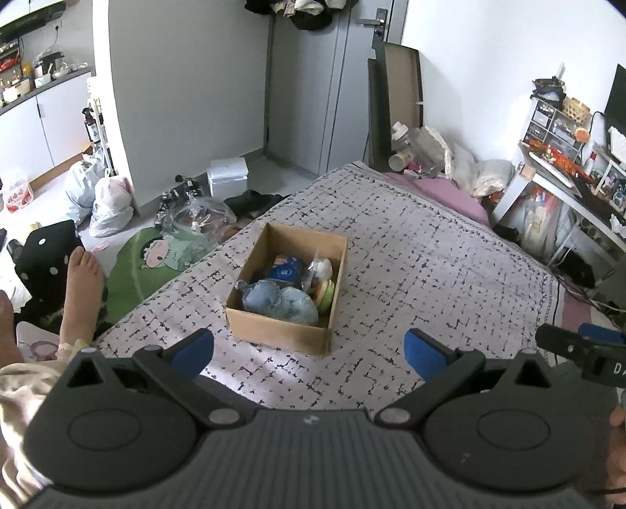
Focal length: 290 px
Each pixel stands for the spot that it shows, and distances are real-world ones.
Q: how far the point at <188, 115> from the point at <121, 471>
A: It's about 151.7 centimeters.
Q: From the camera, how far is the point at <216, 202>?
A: About 130.1 centimeters.
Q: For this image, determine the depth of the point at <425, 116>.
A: Looks like 108.3 centimeters.
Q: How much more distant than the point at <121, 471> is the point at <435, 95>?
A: It's 96.1 centimeters farther away.
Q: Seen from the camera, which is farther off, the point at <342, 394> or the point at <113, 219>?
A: the point at <113, 219>
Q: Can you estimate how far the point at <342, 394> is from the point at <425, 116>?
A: Just about 116.3 centimeters.
